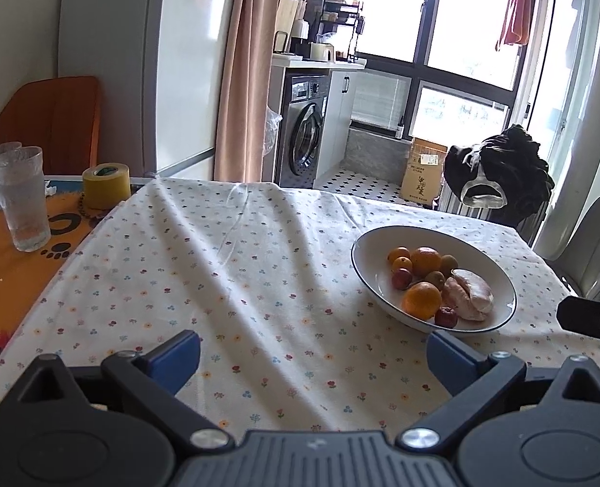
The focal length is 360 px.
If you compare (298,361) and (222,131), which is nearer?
(298,361)

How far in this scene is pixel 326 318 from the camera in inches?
14.18

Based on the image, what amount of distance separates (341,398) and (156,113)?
0.954 metres

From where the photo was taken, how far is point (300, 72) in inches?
68.69

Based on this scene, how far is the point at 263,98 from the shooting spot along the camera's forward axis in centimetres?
134.6

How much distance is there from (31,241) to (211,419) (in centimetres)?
35.1

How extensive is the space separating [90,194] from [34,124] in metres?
0.758

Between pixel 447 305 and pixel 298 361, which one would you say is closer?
pixel 298 361

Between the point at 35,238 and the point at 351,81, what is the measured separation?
2582 mm

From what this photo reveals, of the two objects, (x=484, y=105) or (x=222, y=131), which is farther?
(x=484, y=105)

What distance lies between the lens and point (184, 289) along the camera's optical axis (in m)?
0.373

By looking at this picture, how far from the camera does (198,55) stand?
1.024 metres

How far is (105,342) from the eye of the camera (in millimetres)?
289

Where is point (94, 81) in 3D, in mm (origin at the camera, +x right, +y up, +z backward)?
(-661, 514, -927)

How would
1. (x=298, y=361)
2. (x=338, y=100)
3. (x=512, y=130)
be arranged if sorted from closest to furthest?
(x=298, y=361) < (x=512, y=130) < (x=338, y=100)

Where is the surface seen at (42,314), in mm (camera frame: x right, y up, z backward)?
(-265, -71, -295)

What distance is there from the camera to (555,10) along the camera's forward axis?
146.2 cm

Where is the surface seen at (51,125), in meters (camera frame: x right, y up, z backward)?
(-0.815, 0.386, -0.920)

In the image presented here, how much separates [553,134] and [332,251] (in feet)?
5.286

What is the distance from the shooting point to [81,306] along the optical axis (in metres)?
0.321

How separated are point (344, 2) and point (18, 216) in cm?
293.9

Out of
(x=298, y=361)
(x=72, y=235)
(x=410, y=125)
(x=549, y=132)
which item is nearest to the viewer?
(x=298, y=361)

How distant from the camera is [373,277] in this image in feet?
1.370
